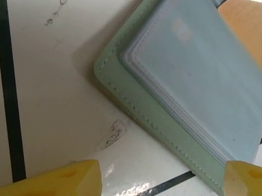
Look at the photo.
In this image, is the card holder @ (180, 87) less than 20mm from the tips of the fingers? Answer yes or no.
No
